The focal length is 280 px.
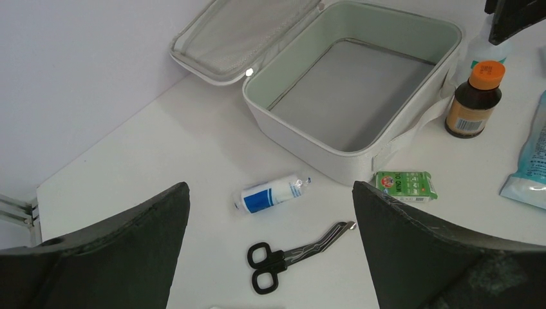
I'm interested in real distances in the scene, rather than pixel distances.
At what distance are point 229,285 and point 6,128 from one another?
482mm

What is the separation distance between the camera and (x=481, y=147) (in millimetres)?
348

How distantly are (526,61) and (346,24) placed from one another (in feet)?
0.887

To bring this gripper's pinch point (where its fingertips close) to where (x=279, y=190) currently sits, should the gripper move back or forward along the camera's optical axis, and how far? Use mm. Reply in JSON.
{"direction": "forward", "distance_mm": 222}

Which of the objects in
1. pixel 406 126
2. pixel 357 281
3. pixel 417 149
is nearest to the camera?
pixel 357 281

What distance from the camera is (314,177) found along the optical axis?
1.299 ft

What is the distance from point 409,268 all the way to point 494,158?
1.102 ft

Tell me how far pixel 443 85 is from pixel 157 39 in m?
0.505

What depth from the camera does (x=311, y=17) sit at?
46.4 centimetres

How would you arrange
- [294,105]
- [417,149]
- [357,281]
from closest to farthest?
1. [357,281]
2. [417,149]
3. [294,105]

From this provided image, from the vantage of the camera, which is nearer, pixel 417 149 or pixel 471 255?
pixel 471 255

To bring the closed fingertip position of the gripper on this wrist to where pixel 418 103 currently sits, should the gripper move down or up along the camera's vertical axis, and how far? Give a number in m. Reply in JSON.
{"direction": "up", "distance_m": 0.080}

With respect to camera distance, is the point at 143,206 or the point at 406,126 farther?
the point at 406,126

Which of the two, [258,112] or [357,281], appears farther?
[258,112]

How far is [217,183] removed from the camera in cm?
44.0

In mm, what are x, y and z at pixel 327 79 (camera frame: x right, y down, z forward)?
(90, -134, 480)

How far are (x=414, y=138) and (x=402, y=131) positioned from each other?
0.031m

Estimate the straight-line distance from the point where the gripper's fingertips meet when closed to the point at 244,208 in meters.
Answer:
0.263

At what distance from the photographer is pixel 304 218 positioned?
368 mm

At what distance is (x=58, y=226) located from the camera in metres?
0.495

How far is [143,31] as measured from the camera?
519 mm

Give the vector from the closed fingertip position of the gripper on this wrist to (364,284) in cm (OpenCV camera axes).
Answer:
(10.2, 12.5, 15.8)

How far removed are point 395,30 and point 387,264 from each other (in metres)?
0.428

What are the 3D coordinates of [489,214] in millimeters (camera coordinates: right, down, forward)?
(239, 64, 307)

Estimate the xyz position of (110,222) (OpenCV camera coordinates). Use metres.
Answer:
(-0.055, 0.022, 0.092)

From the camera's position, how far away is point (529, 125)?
0.344m

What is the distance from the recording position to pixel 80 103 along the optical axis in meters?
0.526
